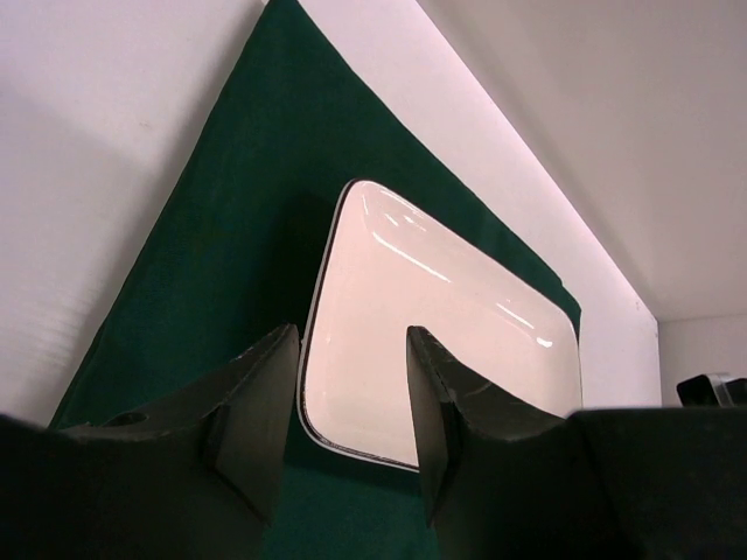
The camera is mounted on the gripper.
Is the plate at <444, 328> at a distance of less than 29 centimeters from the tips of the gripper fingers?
yes
